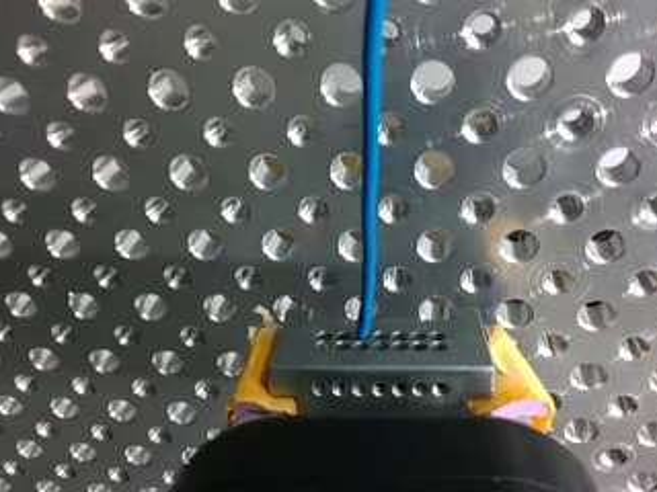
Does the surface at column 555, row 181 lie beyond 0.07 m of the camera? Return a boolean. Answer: True
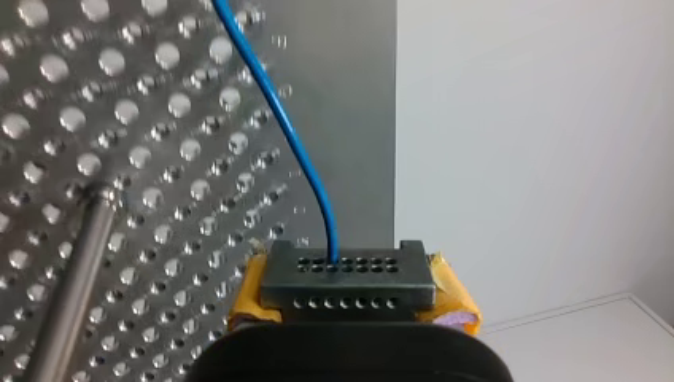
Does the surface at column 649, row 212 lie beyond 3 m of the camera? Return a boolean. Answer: False
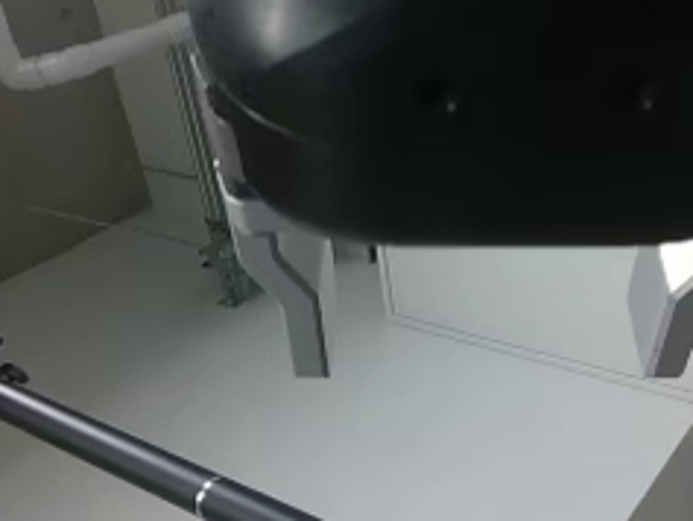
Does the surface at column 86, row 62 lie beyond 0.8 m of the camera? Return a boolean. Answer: True
